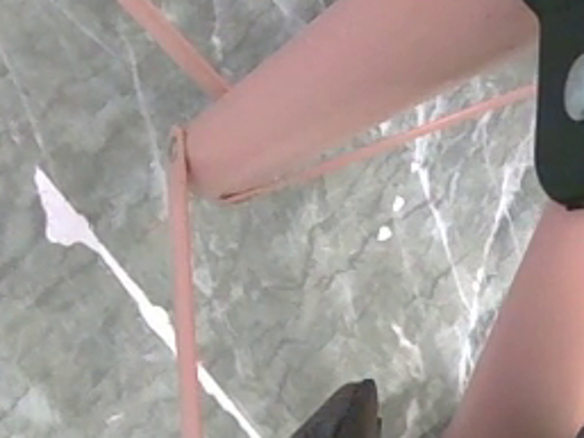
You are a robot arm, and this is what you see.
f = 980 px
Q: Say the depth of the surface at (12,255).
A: 0.270 m
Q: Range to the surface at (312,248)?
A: 0.296 m
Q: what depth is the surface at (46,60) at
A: 0.279 m
